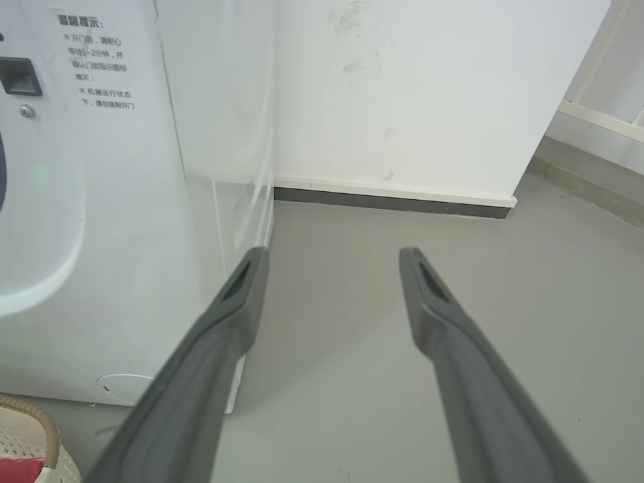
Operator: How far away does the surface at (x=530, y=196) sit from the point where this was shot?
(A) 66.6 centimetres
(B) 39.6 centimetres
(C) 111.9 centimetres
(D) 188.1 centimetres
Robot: (C)
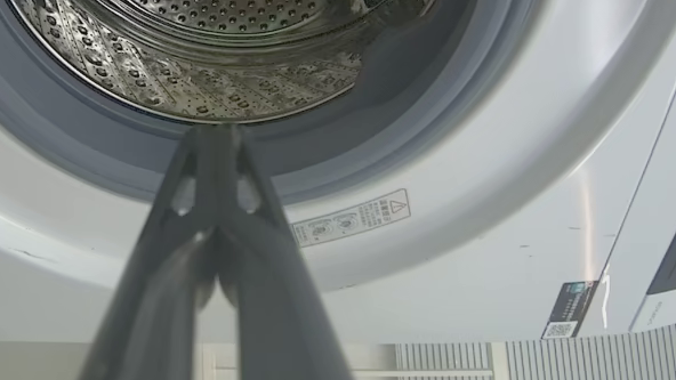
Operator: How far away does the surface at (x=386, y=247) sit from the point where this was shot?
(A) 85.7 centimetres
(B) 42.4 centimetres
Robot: (B)
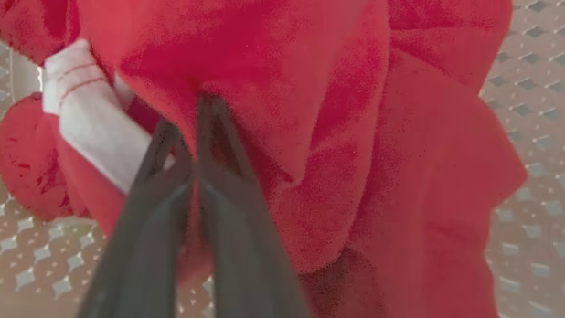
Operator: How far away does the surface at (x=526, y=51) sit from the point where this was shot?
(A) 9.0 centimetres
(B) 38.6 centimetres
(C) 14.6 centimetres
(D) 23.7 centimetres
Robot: (D)
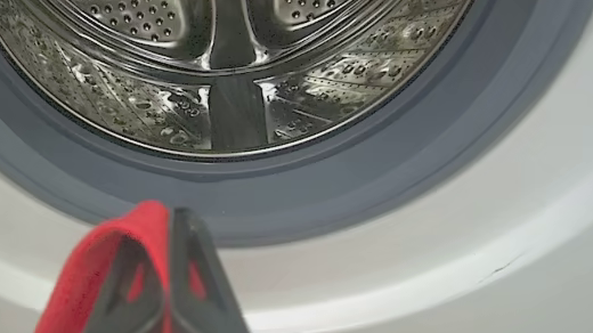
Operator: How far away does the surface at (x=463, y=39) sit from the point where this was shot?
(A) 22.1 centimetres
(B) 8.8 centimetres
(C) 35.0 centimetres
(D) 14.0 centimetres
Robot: (C)
